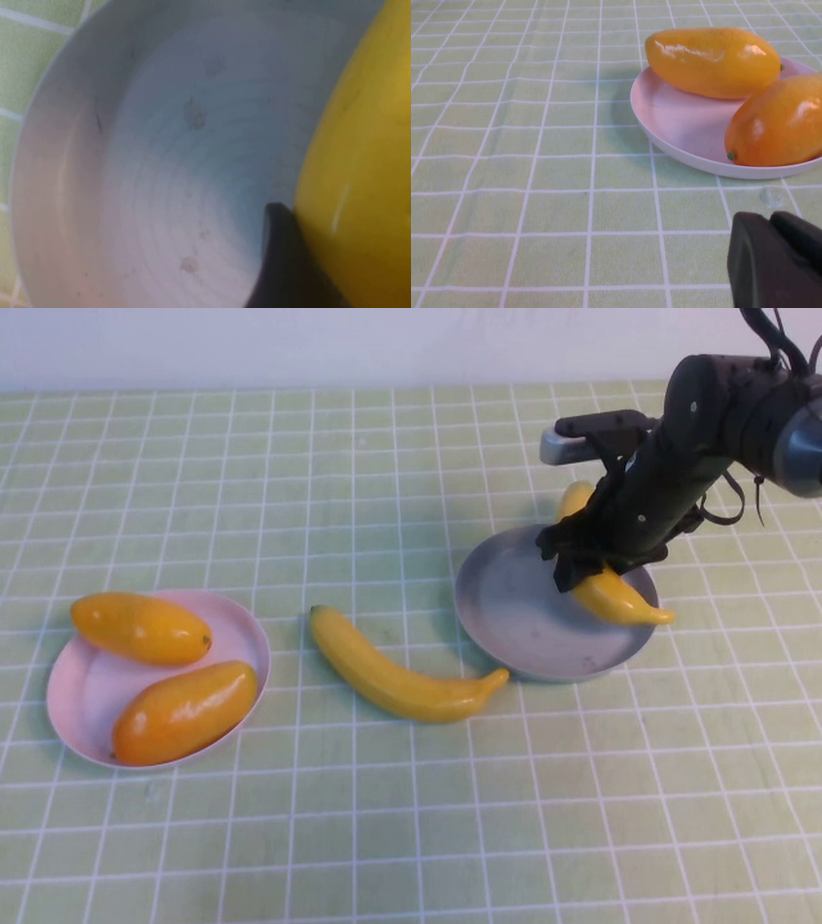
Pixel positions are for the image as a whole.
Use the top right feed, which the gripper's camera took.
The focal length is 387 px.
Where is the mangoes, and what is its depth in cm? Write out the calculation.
Pixel: (712, 61)
Edges: (649, 63), (780, 63)
Span in pixels = 780 - 649 = 131 px
True span: about 11.5 cm
Distance = focal length * true span / span in pixels = 387 * 11.5 / 131 = 34.0 cm
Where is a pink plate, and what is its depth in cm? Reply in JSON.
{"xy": [680, 128], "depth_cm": 34.3}
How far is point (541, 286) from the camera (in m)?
0.234
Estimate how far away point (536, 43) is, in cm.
48.4
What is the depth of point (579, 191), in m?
0.291
